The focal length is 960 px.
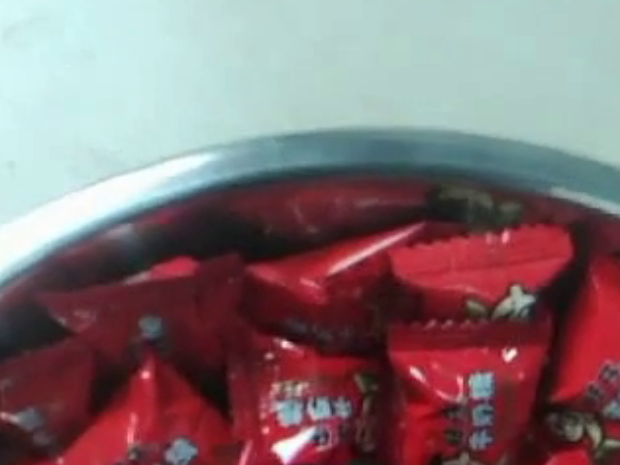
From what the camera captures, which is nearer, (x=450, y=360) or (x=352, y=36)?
(x=450, y=360)

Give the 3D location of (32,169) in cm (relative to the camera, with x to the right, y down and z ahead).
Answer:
(-5.8, -1.3, 20.4)

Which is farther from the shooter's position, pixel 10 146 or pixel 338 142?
pixel 10 146

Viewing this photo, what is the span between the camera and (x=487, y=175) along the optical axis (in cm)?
16.2

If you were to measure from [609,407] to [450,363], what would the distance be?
30 mm

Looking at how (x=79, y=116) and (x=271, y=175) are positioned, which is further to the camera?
(x=79, y=116)

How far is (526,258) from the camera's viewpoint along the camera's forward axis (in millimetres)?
162

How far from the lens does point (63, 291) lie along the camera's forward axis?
157mm

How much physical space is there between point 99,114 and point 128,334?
0.212 ft

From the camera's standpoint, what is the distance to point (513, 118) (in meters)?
0.203

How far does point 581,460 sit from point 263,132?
92 millimetres

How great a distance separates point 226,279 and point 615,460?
0.257ft

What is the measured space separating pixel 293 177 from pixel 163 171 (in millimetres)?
22

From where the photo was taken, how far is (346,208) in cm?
17.0

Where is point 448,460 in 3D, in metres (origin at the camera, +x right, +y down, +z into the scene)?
(0.025, 0.040, 0.169)

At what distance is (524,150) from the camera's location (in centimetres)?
16.3

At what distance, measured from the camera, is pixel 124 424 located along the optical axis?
160mm

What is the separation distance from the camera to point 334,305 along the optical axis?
171 millimetres

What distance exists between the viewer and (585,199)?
16.0cm

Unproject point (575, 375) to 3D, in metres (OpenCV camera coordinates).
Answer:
(0.047, 0.025, 0.168)
